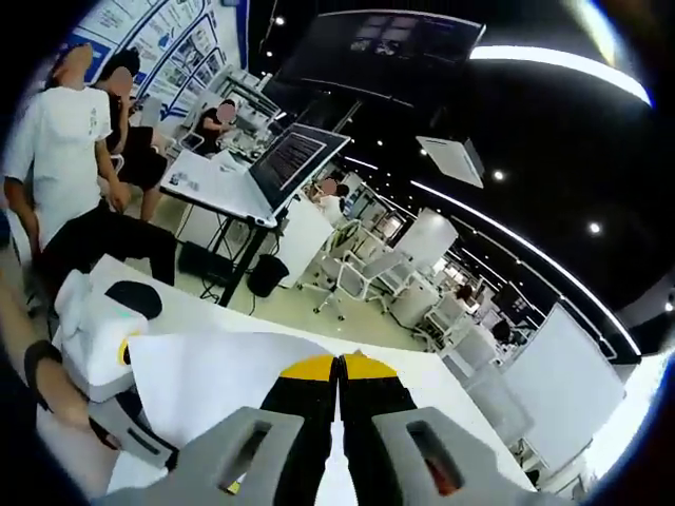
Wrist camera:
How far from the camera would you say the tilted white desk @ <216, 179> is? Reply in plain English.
It's roughly 0.46 meters from the lens.
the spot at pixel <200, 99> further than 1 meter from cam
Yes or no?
yes
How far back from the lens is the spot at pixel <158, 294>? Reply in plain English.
It's about 0.25 meters away.
